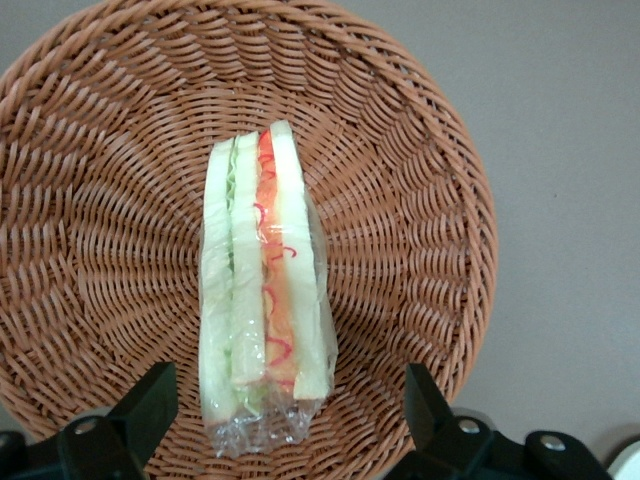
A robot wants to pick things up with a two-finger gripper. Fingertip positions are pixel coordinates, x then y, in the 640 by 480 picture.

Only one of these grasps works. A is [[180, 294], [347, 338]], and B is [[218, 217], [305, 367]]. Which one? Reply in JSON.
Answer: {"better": "A", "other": "finger_hits_object"}

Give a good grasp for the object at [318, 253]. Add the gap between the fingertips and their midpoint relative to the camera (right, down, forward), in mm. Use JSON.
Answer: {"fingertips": [[178, 316], [347, 271]], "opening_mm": 75, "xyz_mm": [-26, 21, 166]}

